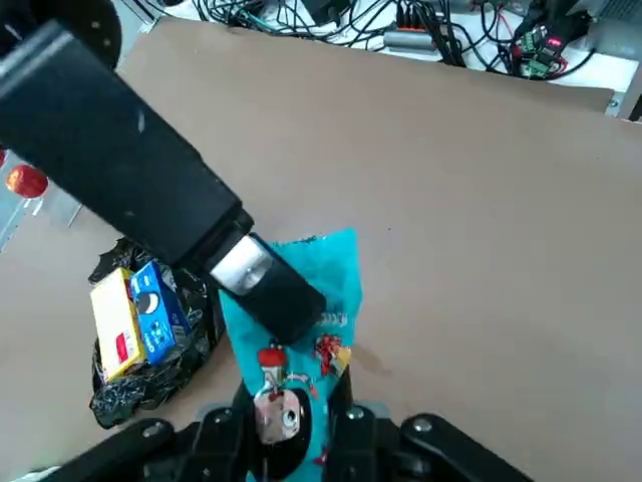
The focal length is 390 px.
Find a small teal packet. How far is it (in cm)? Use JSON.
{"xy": [291, 381], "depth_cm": 12.6}
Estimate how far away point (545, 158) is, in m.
0.536
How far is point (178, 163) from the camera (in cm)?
11.5
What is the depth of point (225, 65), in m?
0.894
